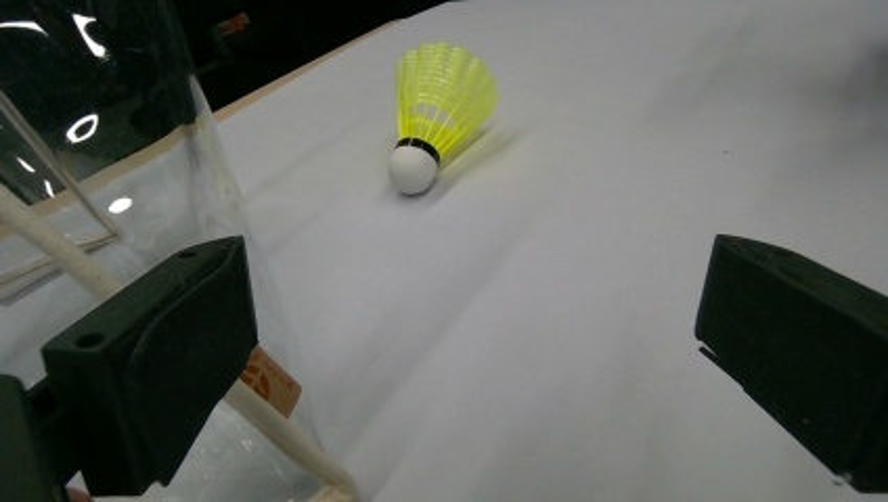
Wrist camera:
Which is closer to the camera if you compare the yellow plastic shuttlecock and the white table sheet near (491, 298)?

white table sheet

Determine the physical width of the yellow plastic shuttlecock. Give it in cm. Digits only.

5.0

